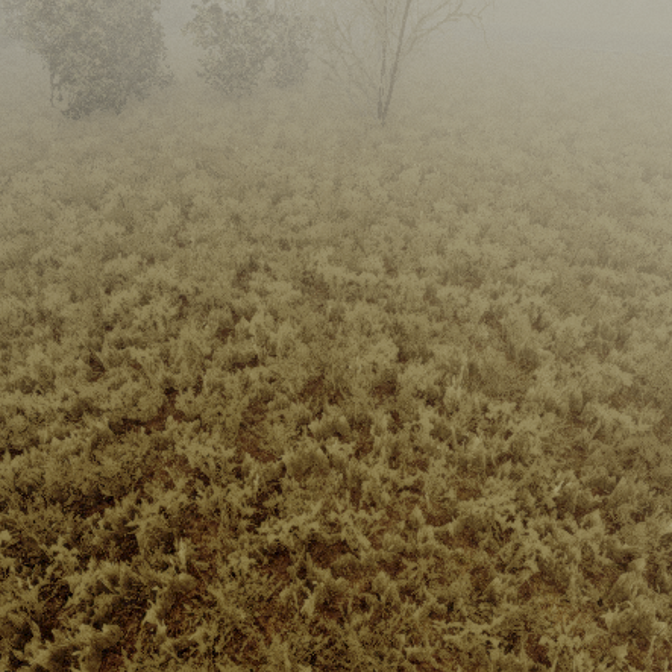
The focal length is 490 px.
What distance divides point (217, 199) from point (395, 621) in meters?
9.64

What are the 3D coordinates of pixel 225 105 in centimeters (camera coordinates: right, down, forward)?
(-413, -860, 1733)

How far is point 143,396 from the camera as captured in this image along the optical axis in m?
6.38

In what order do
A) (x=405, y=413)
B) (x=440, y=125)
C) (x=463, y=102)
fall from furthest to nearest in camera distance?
(x=463, y=102) → (x=440, y=125) → (x=405, y=413)

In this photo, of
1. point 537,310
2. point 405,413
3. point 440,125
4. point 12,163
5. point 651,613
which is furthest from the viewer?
point 440,125

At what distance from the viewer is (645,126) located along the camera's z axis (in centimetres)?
1352

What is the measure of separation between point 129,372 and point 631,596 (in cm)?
624

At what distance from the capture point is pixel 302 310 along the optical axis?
7.22m

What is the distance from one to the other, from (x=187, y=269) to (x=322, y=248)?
254 cm

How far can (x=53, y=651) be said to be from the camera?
4128 mm

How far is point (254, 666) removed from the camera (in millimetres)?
3815

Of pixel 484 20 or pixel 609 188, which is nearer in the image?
pixel 609 188

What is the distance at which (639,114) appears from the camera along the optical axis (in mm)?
14582

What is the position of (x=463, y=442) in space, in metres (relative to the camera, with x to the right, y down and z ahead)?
(1.42, 1.17, 5.62)

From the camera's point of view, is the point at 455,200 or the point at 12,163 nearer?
the point at 455,200

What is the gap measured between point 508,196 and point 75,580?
33.3 feet

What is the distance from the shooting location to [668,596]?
430 cm

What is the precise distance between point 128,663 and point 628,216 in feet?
36.0

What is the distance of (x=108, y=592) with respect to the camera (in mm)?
4644

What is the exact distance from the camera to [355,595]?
4.64 meters

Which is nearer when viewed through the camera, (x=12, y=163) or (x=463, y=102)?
(x=12, y=163)

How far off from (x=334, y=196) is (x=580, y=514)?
764cm
